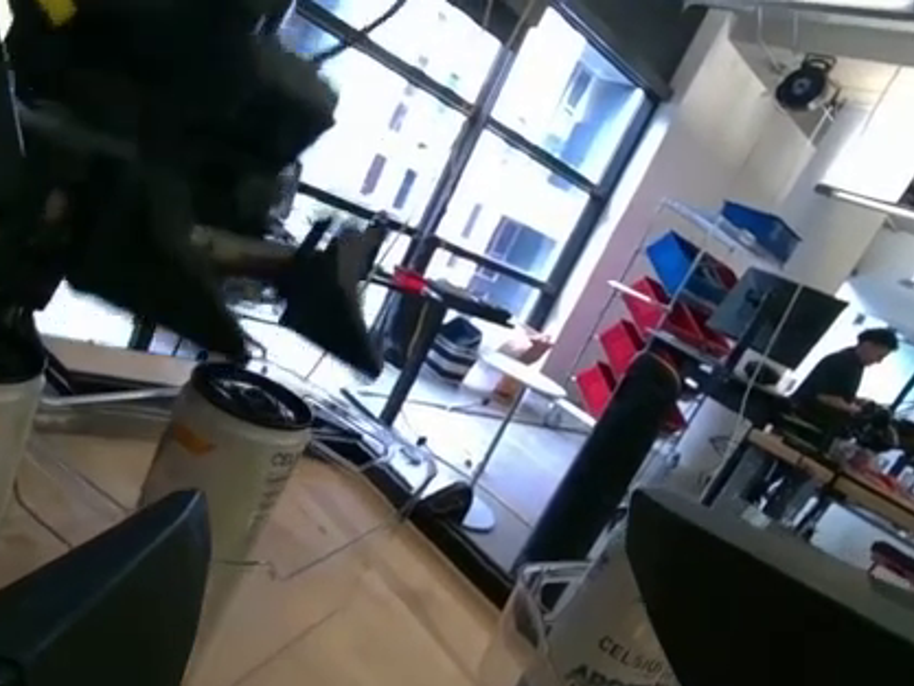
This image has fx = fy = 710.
### Forward gap along the gripper's axis between gripper tips and the silvery soda can at column 599, row 678? Give it in centimeters. Round it.
19

### State whether the silvery soda can at column 599, row 678 appears left or right of the gripper.
right

